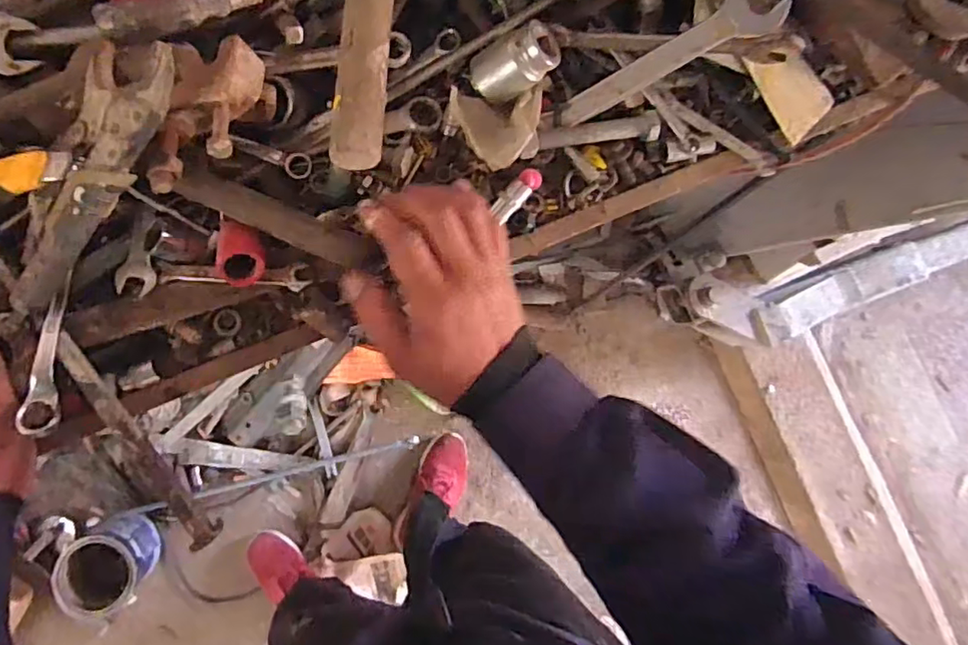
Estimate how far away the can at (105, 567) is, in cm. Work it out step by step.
Edge pixels: (56, 605), (156, 525)
True size parallel to the image plane: about 27.1 cm
Size in pixels = sqrt((156 - 56)^2 + (605 - 525)^2) = 128 px
Focal length: about 590 px
Depth = focal length * true size / size in pixels = 590 * 27.1 / 128 = 124.9 cm
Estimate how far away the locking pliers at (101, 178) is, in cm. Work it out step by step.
Edge pixels: (134, 48), (43, 311)
True size parallel to the image plane: about 18.4 cm
Size in pixels = sqrt((134 - 43)^2 + (311 - 48)^2) = 278 px
Depth = focal length * true size / size in pixels = 590 * 18.4 / 278 = 39.1 cm
